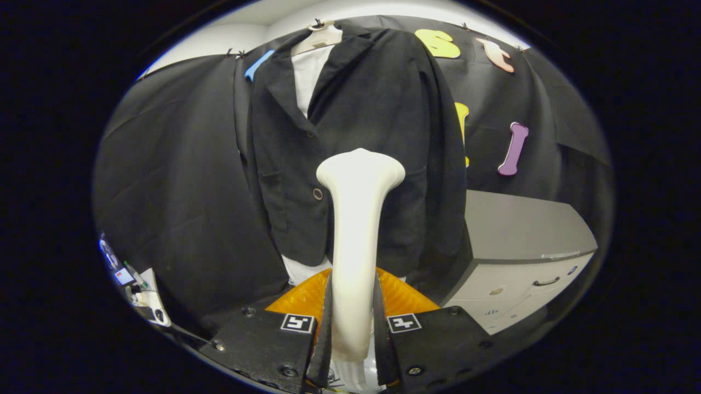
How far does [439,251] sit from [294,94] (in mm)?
462

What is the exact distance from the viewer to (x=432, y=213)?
1.050 feet

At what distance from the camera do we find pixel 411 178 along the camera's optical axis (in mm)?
257

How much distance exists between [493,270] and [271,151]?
1.695 ft

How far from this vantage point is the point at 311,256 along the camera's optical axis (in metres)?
0.350

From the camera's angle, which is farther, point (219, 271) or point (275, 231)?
point (219, 271)

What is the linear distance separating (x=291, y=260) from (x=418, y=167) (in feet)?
1.237

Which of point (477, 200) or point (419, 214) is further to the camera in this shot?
point (477, 200)

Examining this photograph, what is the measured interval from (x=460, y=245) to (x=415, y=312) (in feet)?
0.914

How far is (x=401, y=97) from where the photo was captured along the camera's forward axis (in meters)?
0.228

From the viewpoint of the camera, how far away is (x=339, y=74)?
21.9 cm

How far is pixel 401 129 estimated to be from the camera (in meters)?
0.247

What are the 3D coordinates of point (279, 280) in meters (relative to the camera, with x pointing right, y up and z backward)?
(-0.635, -0.784, -1.226)

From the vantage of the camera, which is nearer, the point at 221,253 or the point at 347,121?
the point at 347,121

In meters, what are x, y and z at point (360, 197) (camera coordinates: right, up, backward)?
(0.003, 0.002, -0.135)

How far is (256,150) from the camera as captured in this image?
1.150ft

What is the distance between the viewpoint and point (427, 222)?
330 millimetres

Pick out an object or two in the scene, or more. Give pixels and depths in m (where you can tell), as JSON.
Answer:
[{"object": "grey cabinet", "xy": [526, 241]}, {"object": "black jacket", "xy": [356, 109], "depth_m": 0.250}, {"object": "white garment steamer", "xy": [356, 230], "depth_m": 0.127}]
